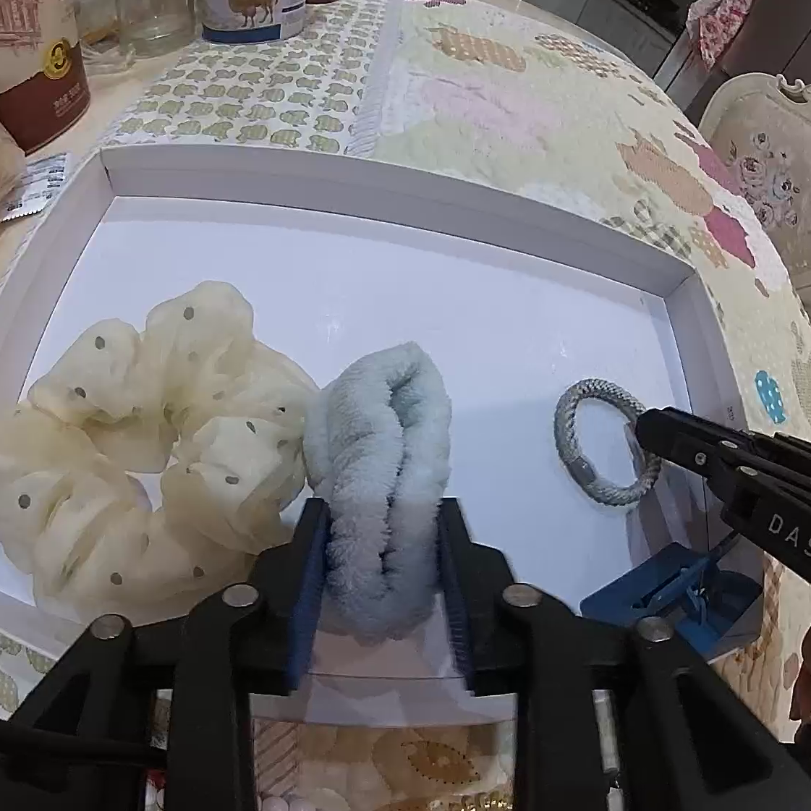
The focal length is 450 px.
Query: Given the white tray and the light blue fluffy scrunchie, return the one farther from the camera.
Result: The white tray is more distant.
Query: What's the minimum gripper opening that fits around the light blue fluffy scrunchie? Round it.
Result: My estimate is 0.03 meters.
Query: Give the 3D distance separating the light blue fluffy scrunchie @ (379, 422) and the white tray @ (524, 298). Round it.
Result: approx 0.13 meters
